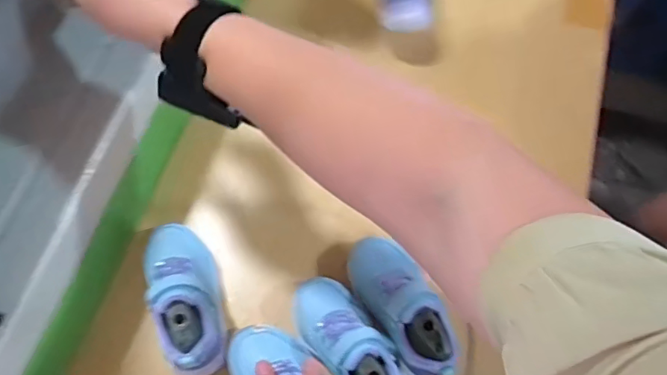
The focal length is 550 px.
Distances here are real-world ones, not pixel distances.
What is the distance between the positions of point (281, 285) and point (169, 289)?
0.122 metres

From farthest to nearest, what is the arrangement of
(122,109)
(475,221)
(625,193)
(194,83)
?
1. (625,193)
2. (122,109)
3. (194,83)
4. (475,221)

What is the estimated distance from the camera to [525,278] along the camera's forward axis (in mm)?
257

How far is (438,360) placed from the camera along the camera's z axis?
1.606 ft

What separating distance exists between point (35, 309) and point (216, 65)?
26.0cm

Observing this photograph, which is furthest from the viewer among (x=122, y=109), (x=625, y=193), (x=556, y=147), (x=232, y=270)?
(x=625, y=193)

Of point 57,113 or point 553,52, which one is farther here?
point 553,52

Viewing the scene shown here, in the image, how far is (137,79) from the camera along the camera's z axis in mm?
529

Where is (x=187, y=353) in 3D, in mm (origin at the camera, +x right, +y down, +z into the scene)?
(-130, 149, 493)

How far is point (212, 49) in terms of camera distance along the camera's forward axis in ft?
1.203

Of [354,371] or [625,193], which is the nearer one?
[354,371]

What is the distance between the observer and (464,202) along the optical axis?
11.50 inches

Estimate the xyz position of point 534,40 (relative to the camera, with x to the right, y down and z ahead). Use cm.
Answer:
(28.0, -20.5, 76.5)

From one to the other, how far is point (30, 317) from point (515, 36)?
677mm

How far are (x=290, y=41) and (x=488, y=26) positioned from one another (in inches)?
19.69

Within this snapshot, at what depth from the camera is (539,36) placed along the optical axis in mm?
762

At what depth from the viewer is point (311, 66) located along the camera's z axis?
0.350 meters

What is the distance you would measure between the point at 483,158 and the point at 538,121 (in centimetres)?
48.4

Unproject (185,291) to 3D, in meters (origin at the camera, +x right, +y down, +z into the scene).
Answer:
(-0.134, 0.094, 0.503)

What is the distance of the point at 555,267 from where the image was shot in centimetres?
24.7

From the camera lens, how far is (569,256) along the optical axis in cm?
24.6

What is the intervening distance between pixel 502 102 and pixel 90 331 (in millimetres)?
590

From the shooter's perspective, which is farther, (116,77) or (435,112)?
(116,77)
